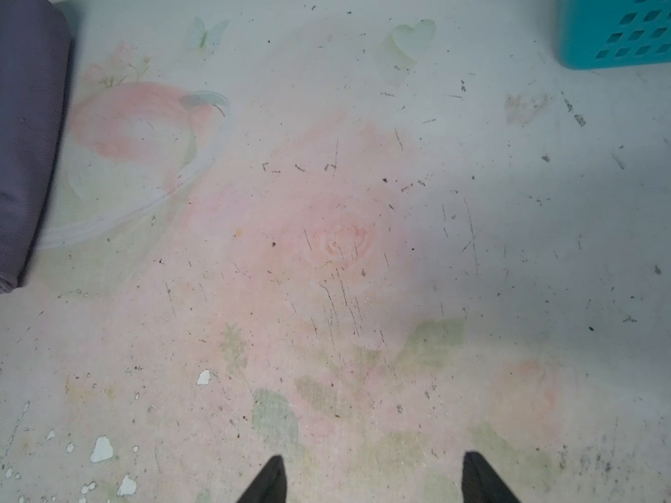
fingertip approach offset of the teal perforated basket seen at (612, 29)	15.1 cm.
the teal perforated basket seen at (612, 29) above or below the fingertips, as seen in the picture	Above.
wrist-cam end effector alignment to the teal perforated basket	13.2 cm to the right and 12.8 cm up.
